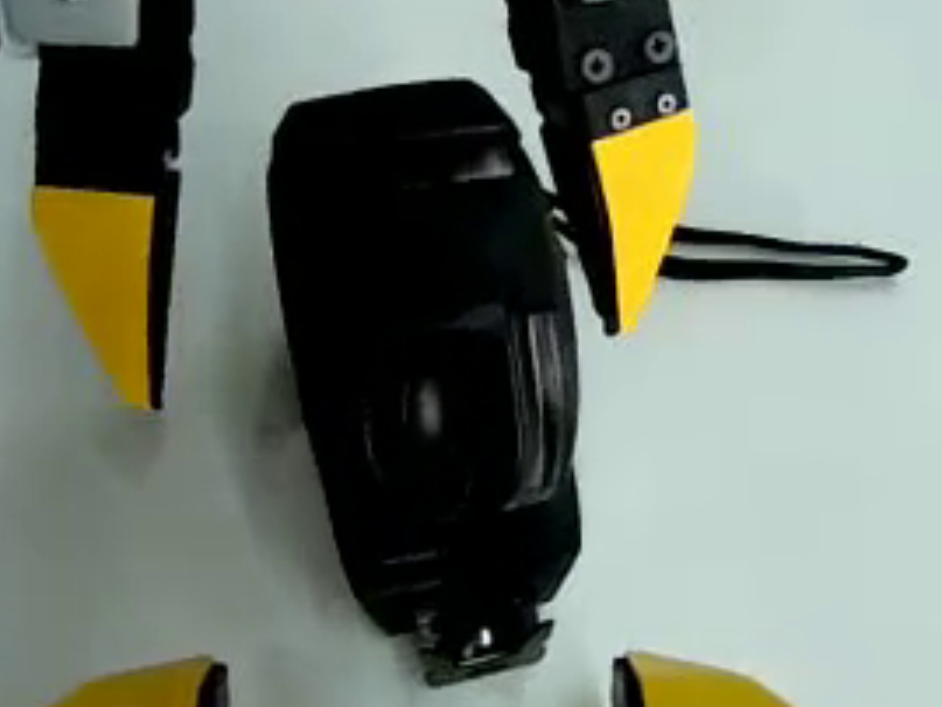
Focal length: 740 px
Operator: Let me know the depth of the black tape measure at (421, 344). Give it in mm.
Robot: 102 millimetres
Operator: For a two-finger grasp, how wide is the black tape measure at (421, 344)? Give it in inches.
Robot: 1.6 inches
